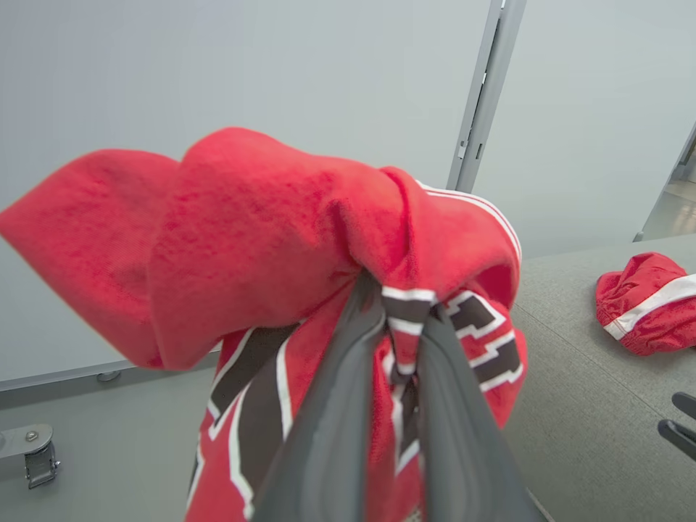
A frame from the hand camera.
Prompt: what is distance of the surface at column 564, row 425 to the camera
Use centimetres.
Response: 40.5 centimetres

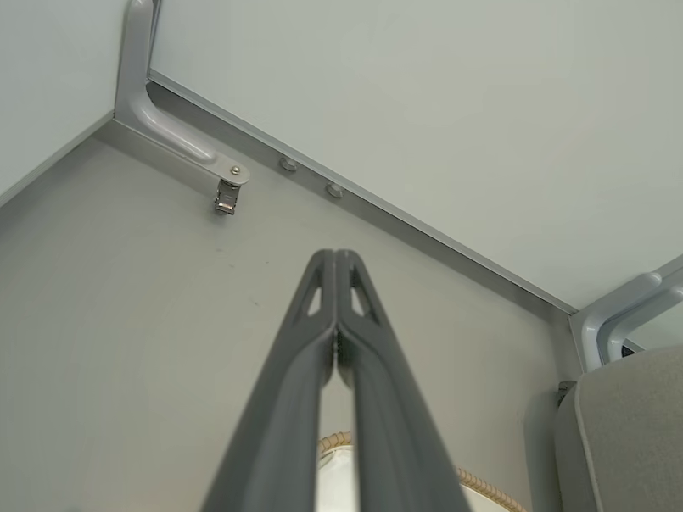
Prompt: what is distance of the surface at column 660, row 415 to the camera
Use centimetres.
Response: 50.5 centimetres

